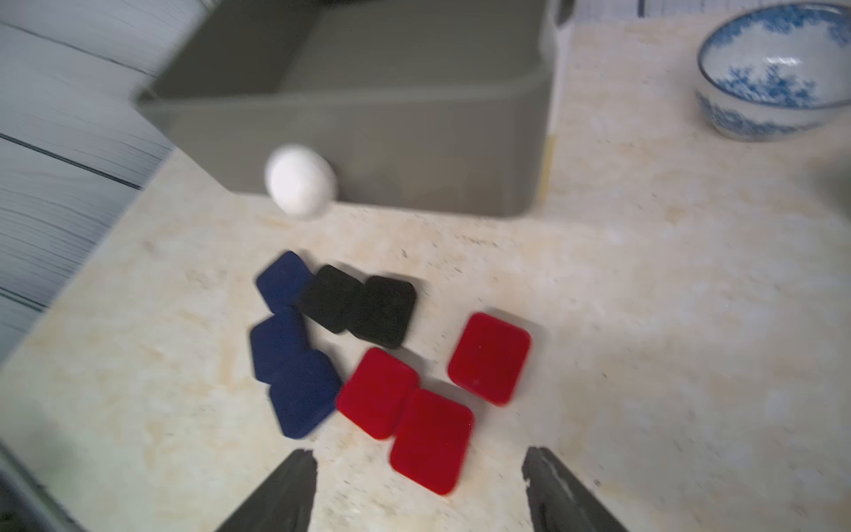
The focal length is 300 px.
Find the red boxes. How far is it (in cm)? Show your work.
Location: (376, 392)
Endpoints: (351, 376), (403, 410)
Size in the image = sqrt((403 - 351)^2 + (410 - 376)^2) = 62 px
Physical size ≈ 5.0 cm
Depth = focal length * physical size / size in the image = 300 * 5.0 / 62 = 24.2 cm
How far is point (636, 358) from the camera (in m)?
0.221
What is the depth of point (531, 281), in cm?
26.5
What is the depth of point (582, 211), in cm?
28.0
